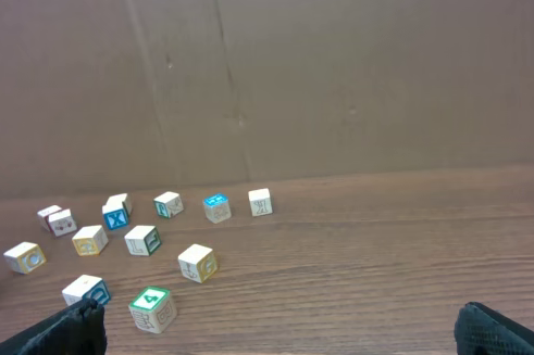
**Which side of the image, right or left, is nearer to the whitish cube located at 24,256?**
left

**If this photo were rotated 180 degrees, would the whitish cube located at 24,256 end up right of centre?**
yes

